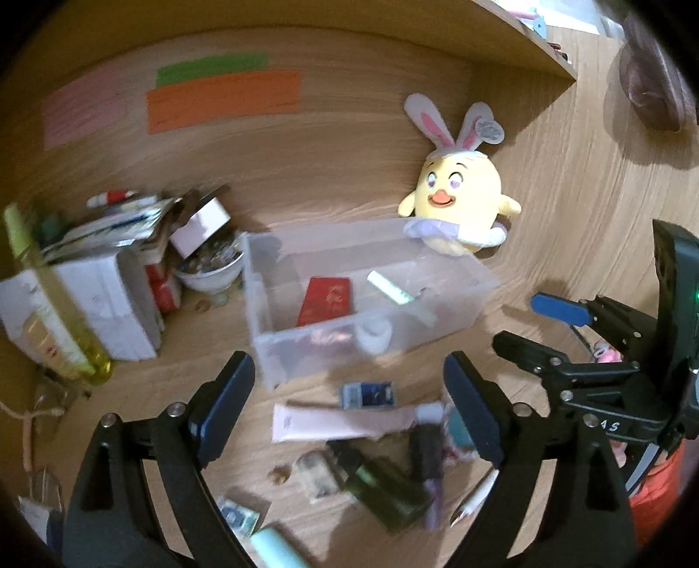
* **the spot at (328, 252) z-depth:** 35.0 cm
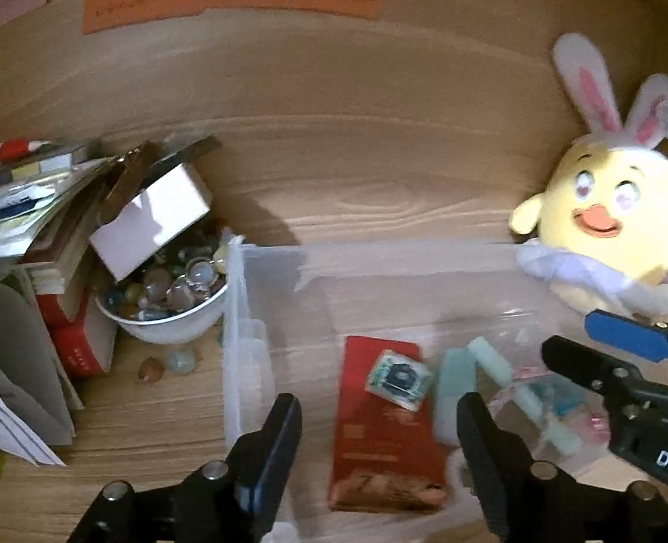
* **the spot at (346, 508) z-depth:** 13.7 cm
